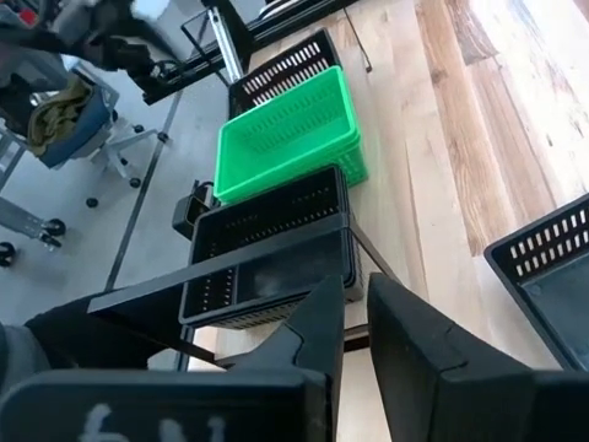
[request] How far into the scene is point <336, 317>, counting from the camera?
[reply] 3.1 in
[request] Distance of point <558, 68> from camera < 33 in? (yes/no)
[reply] yes
[request] Point <33, 386> — depth?
[reply] 1.4 in
[request] Does point <66, 254> appear deeper in the image than point <234, 233>? (yes/no)
[reply] yes
[request] Which one is farther, camera-wise: point <435, 65> or point <112, 187>?
[reply] point <112, 187>
